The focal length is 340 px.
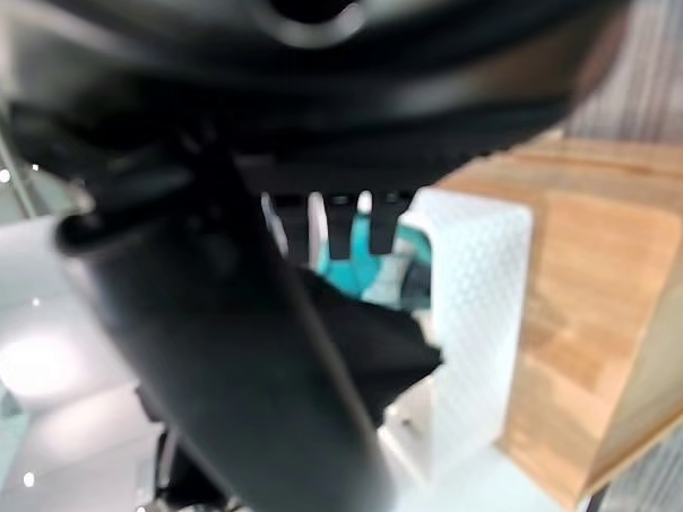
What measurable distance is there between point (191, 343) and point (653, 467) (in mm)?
1041

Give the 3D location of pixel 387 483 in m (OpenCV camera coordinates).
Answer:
(0.014, 0.069, 0.103)

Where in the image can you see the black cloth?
(369,343)

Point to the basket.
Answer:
(476, 309)

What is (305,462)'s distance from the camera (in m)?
0.079

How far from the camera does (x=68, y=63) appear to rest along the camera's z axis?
0.150ft

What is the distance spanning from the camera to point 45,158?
56mm

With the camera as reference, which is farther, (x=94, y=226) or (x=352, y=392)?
(x=352, y=392)

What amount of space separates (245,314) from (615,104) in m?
0.814

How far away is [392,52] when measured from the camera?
0.162 ft

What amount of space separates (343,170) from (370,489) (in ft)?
0.283

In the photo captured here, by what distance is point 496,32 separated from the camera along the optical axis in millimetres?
49

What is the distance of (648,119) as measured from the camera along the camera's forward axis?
0.595m

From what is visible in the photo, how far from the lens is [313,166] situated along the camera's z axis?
0.080 meters

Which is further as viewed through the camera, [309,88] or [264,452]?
[264,452]

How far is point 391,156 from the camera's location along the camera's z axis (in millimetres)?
74

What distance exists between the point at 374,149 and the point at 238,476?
0.250 feet

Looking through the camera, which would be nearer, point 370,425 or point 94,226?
point 94,226

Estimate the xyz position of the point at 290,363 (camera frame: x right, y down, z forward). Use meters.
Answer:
(-0.011, 0.022, 0.069)
